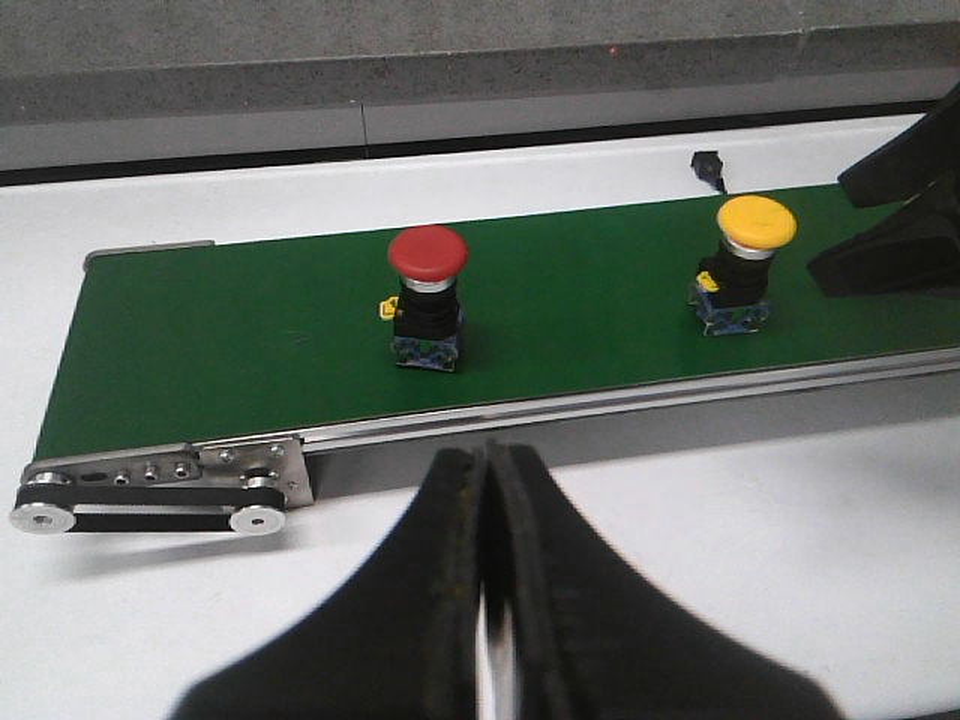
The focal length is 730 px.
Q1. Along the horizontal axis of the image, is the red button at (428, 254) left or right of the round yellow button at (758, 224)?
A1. left

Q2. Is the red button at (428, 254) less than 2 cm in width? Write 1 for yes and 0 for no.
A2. 0

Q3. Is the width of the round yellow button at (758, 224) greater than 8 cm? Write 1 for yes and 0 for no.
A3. 0

